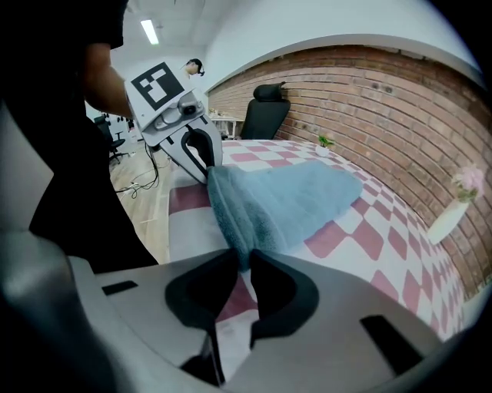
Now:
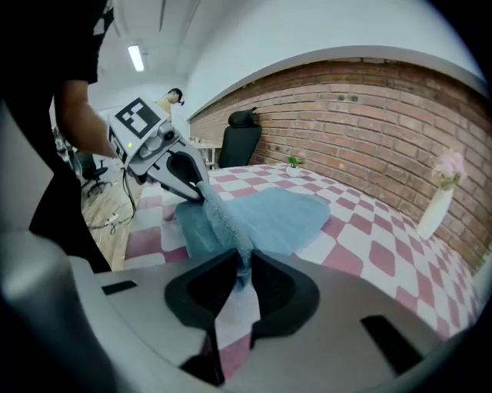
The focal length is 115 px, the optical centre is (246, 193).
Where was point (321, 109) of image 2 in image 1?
[354, 93]
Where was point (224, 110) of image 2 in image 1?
[247, 83]
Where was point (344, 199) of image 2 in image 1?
[369, 185]
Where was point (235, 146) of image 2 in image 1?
[260, 121]
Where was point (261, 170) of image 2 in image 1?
[290, 146]
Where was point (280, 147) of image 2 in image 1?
[307, 126]
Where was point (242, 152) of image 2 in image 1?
[267, 127]
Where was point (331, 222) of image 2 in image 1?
[359, 202]
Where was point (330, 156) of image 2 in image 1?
[358, 143]
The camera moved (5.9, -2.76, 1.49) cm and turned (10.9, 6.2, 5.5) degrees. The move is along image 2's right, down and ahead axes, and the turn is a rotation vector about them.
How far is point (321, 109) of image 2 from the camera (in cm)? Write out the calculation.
In image 1: (354, 93)
Lens distortion: too large to triangulate
Depth by eye ≈ 50.1 cm
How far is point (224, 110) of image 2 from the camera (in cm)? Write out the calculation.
In image 1: (247, 83)
Lens distortion: too large to triangulate
Depth by eye ≈ 138.5 cm
